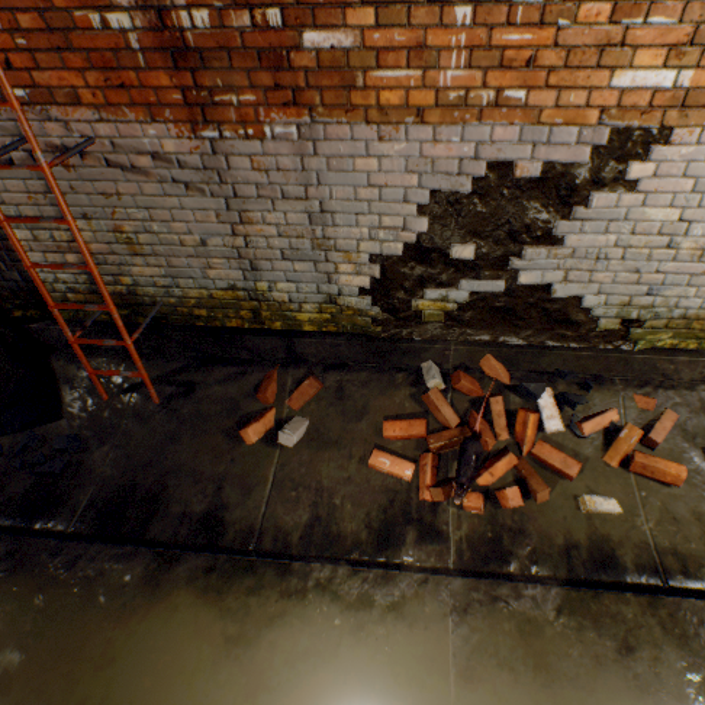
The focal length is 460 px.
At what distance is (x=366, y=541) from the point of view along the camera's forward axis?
3.03m

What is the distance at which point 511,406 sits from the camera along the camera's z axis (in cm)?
344

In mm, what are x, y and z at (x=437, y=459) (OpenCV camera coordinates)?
(609, 748, 3304)

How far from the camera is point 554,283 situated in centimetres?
307

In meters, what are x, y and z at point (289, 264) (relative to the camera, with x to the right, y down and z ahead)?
(-0.44, -0.63, 3.29)

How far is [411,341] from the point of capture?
3.54m

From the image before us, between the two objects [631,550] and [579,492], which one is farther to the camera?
[579,492]

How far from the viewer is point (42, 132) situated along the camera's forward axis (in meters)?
2.86

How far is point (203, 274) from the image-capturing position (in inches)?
136

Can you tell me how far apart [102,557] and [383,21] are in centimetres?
361

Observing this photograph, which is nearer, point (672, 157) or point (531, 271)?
point (672, 157)

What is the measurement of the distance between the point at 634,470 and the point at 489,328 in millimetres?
1377

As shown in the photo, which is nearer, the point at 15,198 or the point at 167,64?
the point at 167,64

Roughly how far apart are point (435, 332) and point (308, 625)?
2.10m

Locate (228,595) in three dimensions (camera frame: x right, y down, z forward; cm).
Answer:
(-76, 149, 298)

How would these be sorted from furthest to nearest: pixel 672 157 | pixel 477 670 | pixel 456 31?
1. pixel 477 670
2. pixel 672 157
3. pixel 456 31

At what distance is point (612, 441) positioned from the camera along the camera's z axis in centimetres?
321

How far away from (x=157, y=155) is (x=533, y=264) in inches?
97.6

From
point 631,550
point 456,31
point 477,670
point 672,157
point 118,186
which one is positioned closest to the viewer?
point 456,31

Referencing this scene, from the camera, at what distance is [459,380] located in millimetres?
3393

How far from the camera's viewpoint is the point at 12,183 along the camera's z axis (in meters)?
3.15

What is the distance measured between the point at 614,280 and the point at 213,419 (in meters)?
3.06

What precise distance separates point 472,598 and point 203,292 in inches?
110
